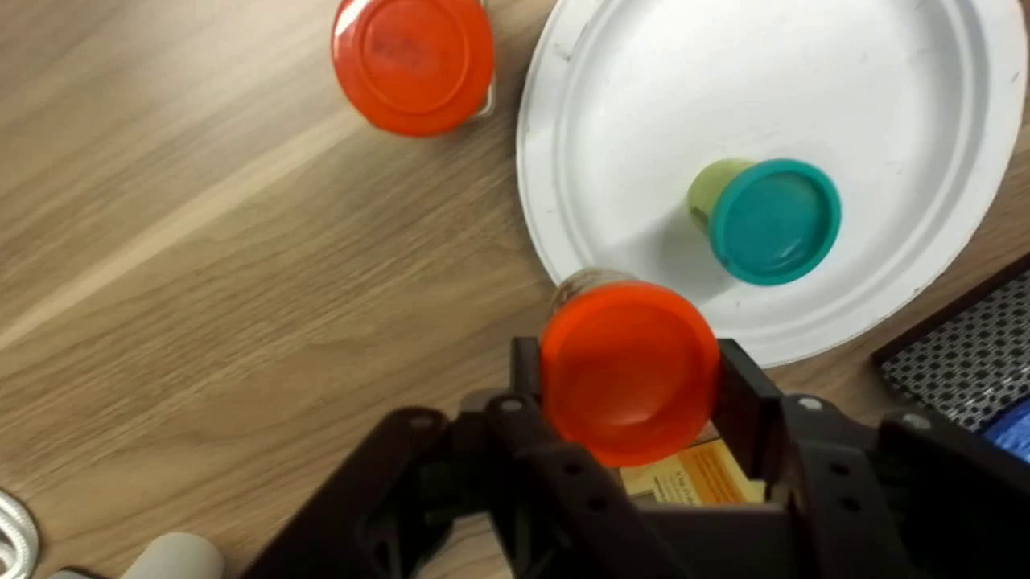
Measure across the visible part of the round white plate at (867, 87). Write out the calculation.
Physical size ≈ 21.4 cm
Opposite edges: (519, 182), (999, 182)
Size in the image = 999 - 519 = 480 px
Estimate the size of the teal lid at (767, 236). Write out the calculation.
Physical size ≈ 4.9 cm
Opposite edges: (746, 280), (804, 163)
Size in the image = sqrt((804 - 746)^2 + (280 - 163)^2) = 131 px
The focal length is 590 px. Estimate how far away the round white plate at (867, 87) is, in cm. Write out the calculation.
Depth = focal length * physical size / size in the image = 590 * 21.4 / 480 = 26.3 cm
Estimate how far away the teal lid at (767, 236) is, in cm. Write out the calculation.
Depth = focal length * physical size / size in the image = 590 * 4.9 / 131 = 22.1 cm
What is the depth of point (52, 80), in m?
0.252
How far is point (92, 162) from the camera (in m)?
0.265
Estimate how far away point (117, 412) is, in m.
0.309
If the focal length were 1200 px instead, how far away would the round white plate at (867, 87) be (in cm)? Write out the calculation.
Depth = focal length * physical size / size in the image = 1200 * 21.4 / 480 = 53.5 cm
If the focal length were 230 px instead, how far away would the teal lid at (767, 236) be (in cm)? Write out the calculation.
Depth = focal length * physical size / size in the image = 230 * 4.9 / 131 = 8.6 cm
